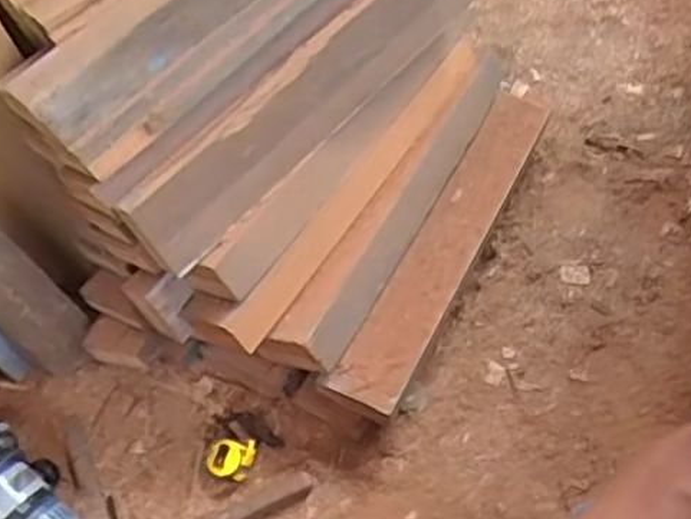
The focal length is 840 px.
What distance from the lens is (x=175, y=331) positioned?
1290 millimetres

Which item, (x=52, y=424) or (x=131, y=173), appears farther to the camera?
(x=52, y=424)

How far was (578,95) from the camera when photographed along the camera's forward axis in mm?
1707

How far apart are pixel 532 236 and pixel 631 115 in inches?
14.95

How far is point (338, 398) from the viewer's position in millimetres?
1278

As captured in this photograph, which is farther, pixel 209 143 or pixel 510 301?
pixel 510 301

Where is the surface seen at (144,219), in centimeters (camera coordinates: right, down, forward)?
(-25.0, -5.1, 109.7)

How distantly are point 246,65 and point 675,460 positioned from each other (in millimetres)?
924

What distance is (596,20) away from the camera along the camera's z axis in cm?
179.9

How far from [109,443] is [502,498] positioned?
628 mm

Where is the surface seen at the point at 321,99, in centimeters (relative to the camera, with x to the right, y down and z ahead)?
(-3.3, -22.8, 121.6)

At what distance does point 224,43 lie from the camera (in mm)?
1152

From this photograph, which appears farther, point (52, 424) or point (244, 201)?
point (52, 424)

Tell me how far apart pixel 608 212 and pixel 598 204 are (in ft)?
0.078

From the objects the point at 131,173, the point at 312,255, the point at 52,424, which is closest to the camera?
the point at 131,173

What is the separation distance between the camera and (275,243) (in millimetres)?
1244

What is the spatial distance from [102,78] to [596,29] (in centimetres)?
114.0

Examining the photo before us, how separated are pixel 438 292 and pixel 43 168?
2.109ft

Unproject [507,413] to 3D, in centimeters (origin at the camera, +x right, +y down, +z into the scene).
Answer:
(26.9, 25.4, 137.3)

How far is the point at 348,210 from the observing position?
4.307 feet

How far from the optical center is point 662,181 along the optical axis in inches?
62.38

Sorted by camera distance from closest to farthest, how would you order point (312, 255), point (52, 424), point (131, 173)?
point (131, 173) → point (312, 255) → point (52, 424)

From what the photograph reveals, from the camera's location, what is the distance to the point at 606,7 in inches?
71.26
